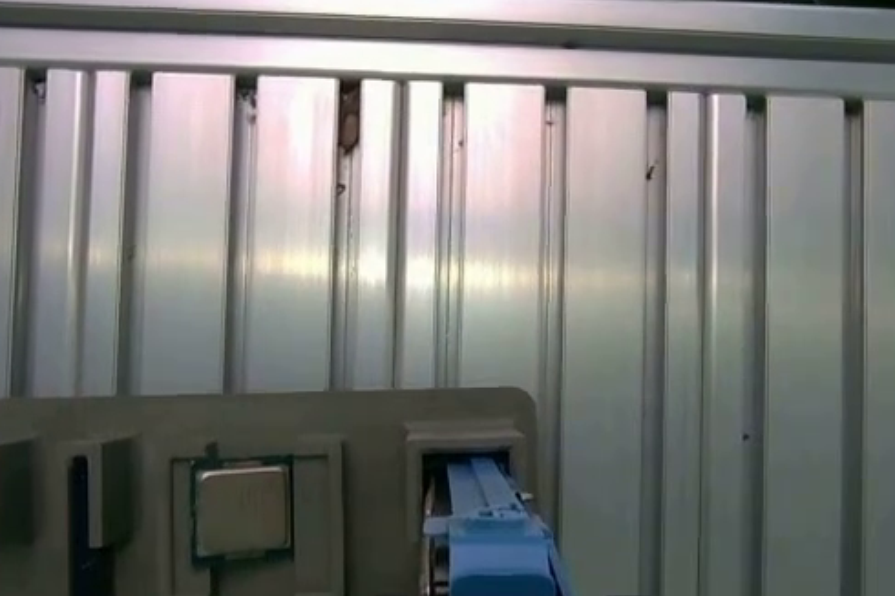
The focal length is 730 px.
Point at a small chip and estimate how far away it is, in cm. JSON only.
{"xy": [240, 501], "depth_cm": 25.4}
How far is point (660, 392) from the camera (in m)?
0.28
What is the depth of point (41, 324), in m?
0.27
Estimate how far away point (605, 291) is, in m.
0.28
